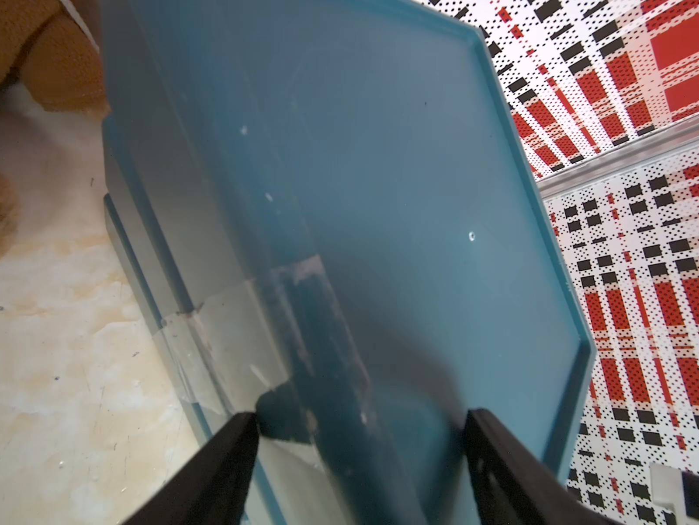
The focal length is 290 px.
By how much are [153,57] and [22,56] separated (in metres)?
0.22

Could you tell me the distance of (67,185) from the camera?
0.698ft

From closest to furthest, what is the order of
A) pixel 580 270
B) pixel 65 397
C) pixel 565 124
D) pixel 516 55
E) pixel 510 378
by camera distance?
pixel 510 378, pixel 65 397, pixel 516 55, pixel 565 124, pixel 580 270

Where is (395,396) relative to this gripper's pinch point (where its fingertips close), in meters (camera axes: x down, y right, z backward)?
(-0.014, 0.011, 0.012)

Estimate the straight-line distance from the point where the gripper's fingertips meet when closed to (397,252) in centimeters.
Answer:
5.5

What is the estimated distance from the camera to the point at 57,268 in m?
0.20

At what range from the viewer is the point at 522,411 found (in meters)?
0.12

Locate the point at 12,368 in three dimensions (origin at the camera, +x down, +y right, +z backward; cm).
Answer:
(6.0, -20.5, -18.3)

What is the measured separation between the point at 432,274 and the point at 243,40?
0.09 m

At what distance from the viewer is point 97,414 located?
0.20 metres

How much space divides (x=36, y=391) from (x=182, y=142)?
0.22 m

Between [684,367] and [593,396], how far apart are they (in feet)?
0.47

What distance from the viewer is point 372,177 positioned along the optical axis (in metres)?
0.10

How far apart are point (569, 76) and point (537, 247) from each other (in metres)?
0.39

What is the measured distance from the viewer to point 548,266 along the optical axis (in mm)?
175

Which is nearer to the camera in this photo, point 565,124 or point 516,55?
point 516,55

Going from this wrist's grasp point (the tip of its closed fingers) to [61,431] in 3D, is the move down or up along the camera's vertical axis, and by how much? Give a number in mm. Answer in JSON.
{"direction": "down", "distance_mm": 50}

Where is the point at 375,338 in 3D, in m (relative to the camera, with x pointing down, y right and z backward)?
(0.021, 0.008, -0.084)

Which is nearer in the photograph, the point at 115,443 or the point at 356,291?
the point at 356,291

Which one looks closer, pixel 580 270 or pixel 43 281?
pixel 43 281

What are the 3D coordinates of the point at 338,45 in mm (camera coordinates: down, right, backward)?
(-67, -4, -97)

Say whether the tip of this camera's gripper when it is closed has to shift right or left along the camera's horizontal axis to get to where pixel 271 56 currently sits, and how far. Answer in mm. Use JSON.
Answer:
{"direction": "left", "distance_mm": 23}

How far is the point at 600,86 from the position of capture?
16.45 inches

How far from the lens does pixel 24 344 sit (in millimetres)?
187

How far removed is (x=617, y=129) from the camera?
49.1cm

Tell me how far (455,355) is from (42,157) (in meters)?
0.29

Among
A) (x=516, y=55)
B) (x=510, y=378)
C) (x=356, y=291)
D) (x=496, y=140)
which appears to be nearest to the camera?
(x=356, y=291)
